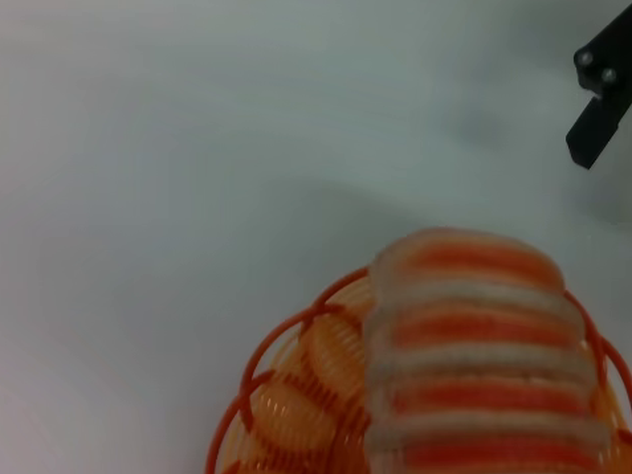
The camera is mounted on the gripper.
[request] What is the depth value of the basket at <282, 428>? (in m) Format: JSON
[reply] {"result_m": 0.27}
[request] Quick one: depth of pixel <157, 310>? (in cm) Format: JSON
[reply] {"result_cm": 31}
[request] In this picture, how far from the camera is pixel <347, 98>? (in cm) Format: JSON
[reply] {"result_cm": 36}
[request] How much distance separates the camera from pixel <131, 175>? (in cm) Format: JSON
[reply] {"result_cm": 34}
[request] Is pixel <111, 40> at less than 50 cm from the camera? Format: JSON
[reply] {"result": true}
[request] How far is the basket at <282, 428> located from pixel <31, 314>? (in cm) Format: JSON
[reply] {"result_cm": 11}
